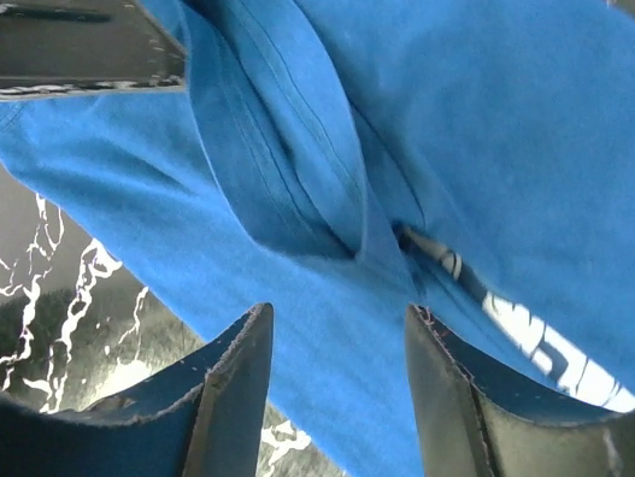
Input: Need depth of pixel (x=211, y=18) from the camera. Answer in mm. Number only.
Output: 201
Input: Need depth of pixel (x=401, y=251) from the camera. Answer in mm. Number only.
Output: 193
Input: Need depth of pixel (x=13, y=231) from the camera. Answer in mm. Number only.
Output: 298
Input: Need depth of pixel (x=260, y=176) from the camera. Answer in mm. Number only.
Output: 194
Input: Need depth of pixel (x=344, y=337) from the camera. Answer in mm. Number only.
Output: 213
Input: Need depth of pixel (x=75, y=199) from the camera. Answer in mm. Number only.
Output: 262
